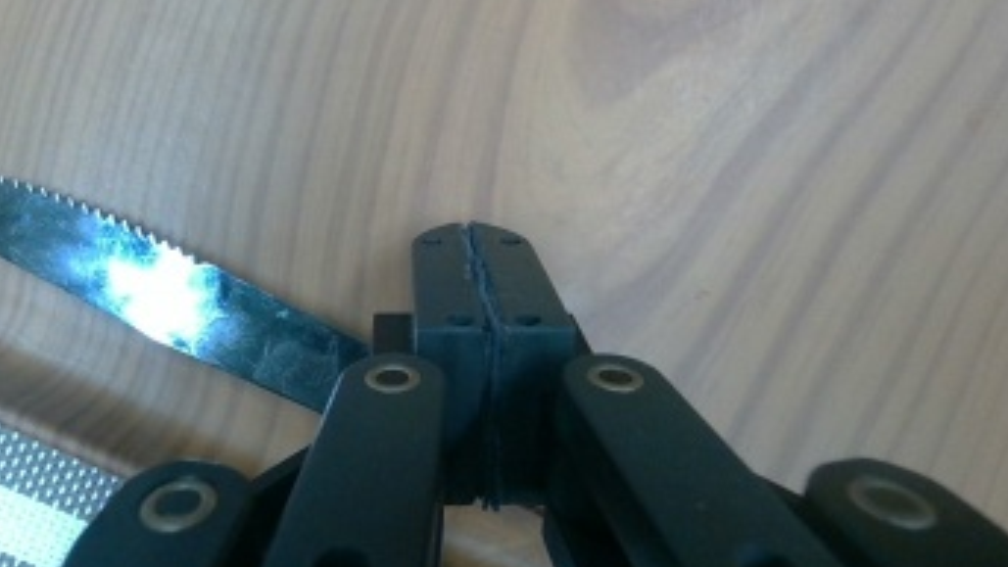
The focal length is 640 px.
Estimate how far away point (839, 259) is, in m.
0.111
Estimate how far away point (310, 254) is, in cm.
10.8
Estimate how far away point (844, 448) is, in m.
0.113
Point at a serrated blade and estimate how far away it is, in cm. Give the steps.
Position in the image: (133, 283)
Edge pixels: (100, 309), (139, 230)
Apparent span = √((139 - 100)² + (309 - 230)²) = 88 px
True span ≈ 1.5 cm
Depth = focal length × true span / apparent span = 640 × 1.5 / 88 = 10.9 cm
